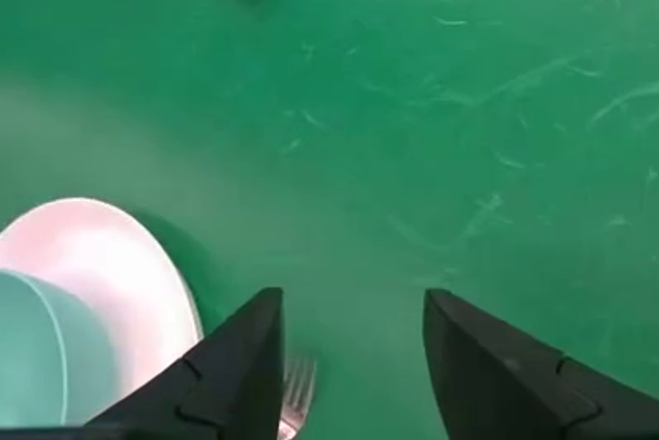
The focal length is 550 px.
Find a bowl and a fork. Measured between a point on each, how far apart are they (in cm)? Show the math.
Bowl: pixel (14, 367), depth ≈ 36.8 cm
Fork: pixel (297, 384), depth ≈ 32.1 cm
Difference across the image ≈ 19.6 cm
Depth difference = 36.8 - 32.1 = 4.7 cm
Distance = √(difference across the image² + depth difference²) = √(19.6² + 4.7²) = 20.2 cm
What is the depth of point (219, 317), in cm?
35.0
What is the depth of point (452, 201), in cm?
30.3
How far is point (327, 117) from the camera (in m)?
0.342
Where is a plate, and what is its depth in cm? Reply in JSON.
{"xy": [77, 244], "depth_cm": 39.6}
